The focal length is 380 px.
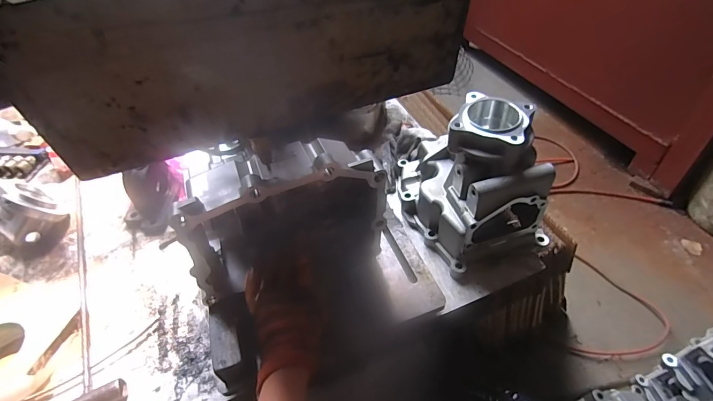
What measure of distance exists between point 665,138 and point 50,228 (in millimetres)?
1623

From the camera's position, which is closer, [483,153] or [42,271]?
[483,153]

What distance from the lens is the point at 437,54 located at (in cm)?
28.0

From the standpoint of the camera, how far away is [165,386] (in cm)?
48.0

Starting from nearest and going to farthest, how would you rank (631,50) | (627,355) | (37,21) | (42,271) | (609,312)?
(37,21) < (42,271) < (627,355) < (609,312) < (631,50)

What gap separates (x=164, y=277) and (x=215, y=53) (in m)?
0.482

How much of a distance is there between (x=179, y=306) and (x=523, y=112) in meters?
0.548

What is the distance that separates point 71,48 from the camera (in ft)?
0.624

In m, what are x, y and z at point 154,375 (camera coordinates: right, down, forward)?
(-0.260, 0.225, 0.489)

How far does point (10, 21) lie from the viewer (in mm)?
174

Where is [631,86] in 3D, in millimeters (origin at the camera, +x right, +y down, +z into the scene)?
(908, -375, 1254)

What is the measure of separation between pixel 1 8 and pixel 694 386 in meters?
0.983

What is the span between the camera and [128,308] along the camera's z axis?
558mm

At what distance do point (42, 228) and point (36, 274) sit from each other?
82 millimetres

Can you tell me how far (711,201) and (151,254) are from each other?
1519mm

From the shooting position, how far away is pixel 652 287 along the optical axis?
110.1 cm

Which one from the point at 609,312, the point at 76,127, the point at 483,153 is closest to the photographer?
the point at 76,127

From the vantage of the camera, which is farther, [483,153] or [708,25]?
[708,25]

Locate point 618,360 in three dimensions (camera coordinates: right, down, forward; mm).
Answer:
(654, 399, 949)

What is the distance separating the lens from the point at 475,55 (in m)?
1.918

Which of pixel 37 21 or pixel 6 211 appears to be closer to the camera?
pixel 37 21

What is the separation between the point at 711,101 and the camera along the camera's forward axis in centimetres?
103.6

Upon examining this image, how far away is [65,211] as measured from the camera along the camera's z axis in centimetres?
69.3
